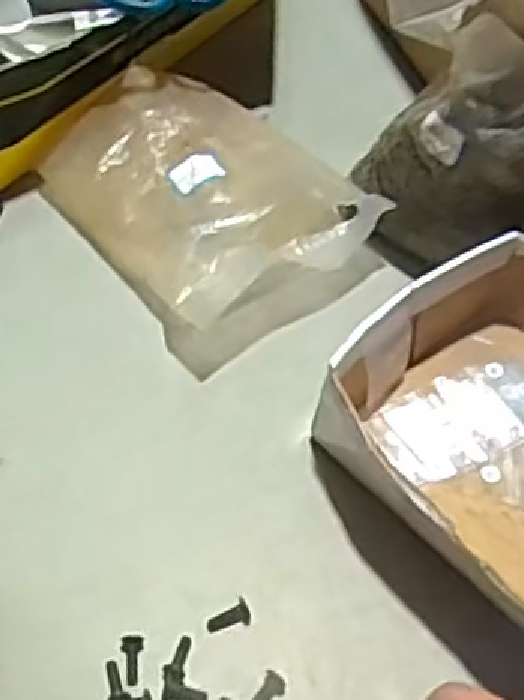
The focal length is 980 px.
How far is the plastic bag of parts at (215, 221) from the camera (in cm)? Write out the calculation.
Edge pixels: (125, 70), (321, 309)
Real size ~ 20.6 cm
Size in pixels = sqrt((321 - 125)**2 + (309 - 70)**2) = 309 px
Distance from the camera = focal length * real size / size in pixels = 980 * 20.6 / 309 = 65.3 cm
